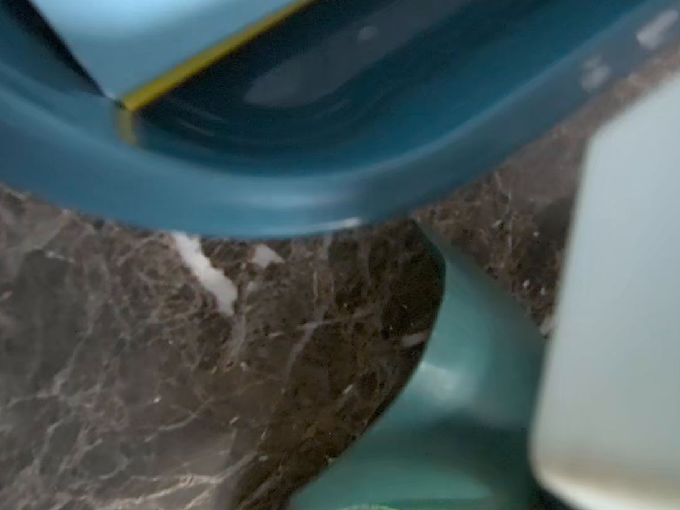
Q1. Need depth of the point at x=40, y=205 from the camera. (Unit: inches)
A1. Roughly 4.0 in

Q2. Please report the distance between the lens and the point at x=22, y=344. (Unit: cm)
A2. Roughly 10.6 cm

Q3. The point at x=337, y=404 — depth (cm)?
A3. Roughly 12.0 cm

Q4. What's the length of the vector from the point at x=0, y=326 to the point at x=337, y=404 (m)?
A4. Roughly 0.080 m

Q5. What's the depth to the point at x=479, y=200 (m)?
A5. Roughly 0.118 m

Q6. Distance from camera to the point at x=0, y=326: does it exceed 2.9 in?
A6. Yep

